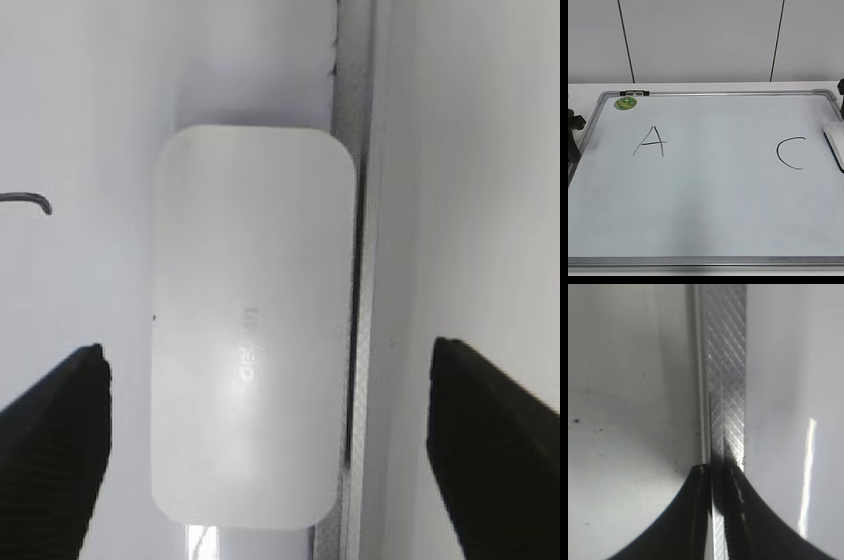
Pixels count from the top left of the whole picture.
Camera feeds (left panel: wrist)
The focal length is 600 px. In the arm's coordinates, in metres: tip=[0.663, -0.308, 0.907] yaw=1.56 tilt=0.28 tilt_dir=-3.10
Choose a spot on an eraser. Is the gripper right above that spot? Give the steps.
Eraser: at (252, 329)
Going straight down, the gripper lands at: (266, 293)
Gap right in the picture ≈ -0.005 m
Gap up in the picture ≈ -0.012 m
Picture right, in the arm's axes = (cos(yaw), sin(yaw)) = (cos(1.56), sin(1.56)) = (0.011, 1.000)
Picture up, in the arm's axes = (-sin(yaw), cos(yaw)) = (-1.000, 0.011)
Move = gap right * picture right + gap up * picture up = -0.005 * (0.011, 1.000) + (-0.012) * (-1.000, 0.011) = (0.012, -0.005) m
Target = tip + move = (0.663, -0.308) + (0.012, -0.005) = (0.675, -0.313) m
Distance to move = sqrt(0.012^2 + (-0.005)^2) = 0.013 m
Lined up (within 0.02 m)? 0.013 < 0.02, so yes
